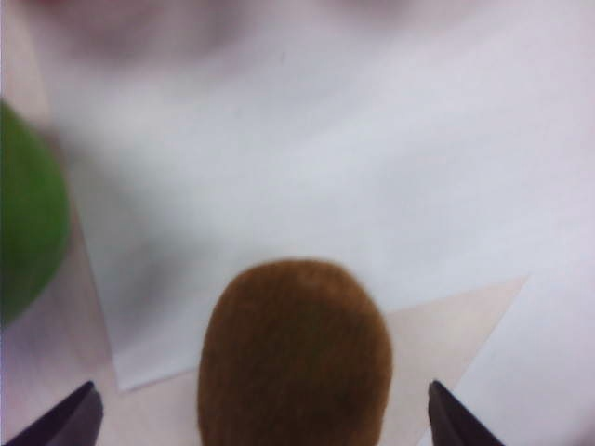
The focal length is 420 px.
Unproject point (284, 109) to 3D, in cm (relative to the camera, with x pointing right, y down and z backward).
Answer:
(-0.7, -4.0, -15.2)

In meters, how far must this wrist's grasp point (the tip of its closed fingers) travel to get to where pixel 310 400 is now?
0.014

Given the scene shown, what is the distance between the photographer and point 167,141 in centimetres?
14.9

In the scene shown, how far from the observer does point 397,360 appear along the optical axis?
160 mm

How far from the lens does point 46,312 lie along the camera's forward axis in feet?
0.486

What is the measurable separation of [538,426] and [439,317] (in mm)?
60

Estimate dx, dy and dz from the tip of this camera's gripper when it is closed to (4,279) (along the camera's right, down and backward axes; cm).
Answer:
(-6.2, -2.3, -0.5)

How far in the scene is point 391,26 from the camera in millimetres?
154

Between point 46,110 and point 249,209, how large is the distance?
7.6 centimetres

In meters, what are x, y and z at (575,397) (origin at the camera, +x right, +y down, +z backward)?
(0.107, 0.069, -0.166)

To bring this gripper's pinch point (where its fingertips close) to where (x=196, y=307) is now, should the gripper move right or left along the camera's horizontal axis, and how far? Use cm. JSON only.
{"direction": "left", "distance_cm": 2.9}

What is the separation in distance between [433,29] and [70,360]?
0.176 m

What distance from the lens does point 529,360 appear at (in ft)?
0.538

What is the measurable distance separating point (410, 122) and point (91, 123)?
4.44 inches

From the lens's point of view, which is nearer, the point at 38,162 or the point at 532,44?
the point at 38,162

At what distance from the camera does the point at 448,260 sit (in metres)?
0.160

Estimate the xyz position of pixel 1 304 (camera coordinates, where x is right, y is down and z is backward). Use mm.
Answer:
(-76, 21, -107)

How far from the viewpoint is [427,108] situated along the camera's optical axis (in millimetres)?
156

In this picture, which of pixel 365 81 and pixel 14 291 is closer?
pixel 14 291

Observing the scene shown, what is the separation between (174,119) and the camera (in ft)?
0.488

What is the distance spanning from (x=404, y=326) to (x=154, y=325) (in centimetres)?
9.2

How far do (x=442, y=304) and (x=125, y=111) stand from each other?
13.4cm

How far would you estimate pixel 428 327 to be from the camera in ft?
0.525

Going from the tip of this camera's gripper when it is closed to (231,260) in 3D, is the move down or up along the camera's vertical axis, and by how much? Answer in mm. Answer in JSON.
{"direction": "up", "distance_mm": 23}

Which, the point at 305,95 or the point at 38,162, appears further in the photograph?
the point at 305,95
